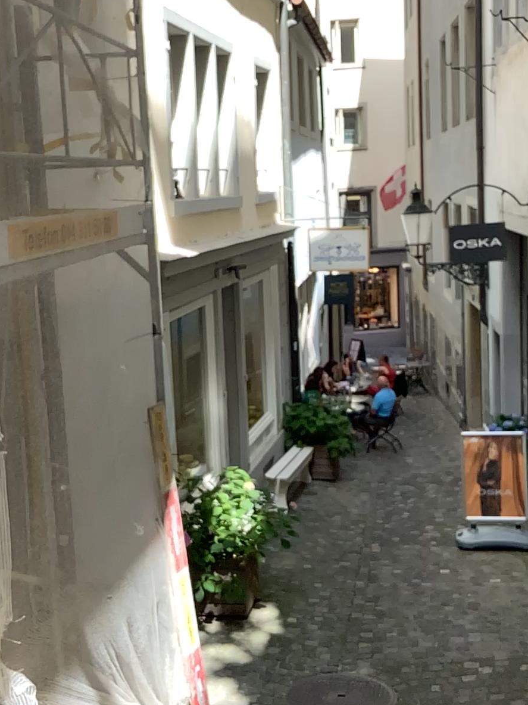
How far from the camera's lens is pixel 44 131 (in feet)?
11.3

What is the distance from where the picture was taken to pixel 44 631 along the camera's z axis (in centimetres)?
355

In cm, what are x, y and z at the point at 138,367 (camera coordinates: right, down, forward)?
(-56, 7, 426)

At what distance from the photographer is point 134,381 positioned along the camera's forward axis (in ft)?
13.8

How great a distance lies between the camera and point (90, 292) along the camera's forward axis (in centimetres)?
390

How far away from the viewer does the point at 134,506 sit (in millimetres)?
4139

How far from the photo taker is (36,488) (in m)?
3.43

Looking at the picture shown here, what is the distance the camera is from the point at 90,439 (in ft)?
12.7

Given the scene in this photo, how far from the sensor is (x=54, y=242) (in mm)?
3552

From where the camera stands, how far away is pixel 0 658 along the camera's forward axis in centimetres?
290
